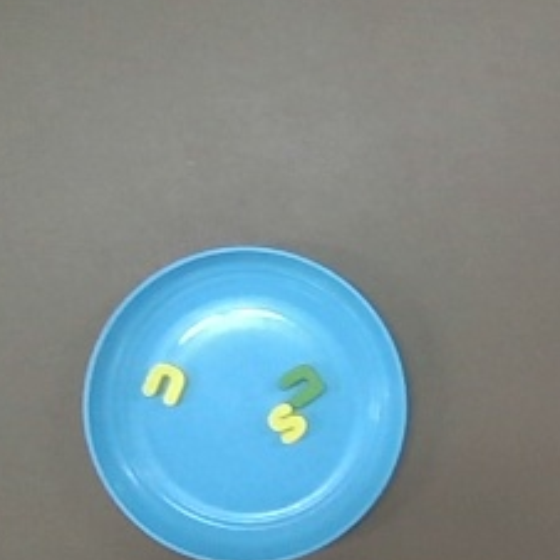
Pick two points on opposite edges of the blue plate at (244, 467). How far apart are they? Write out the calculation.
Actual size ≈ 19.7 cm
Edges: (85, 406), (407, 406)
Apparent size = 407 − 85 = 322 px
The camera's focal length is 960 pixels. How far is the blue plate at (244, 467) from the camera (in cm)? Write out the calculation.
Distance = focal length × actual size / apparent size = 960 × 19.7 / 322 = 58.7 cm
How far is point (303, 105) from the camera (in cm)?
61.0
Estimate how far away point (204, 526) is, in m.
0.60
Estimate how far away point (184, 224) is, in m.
0.61
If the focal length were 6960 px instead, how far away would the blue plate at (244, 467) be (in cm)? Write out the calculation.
Distance = focal length × actual size / apparent size = 6960 × 19.7 / 322 = 425.8 cm
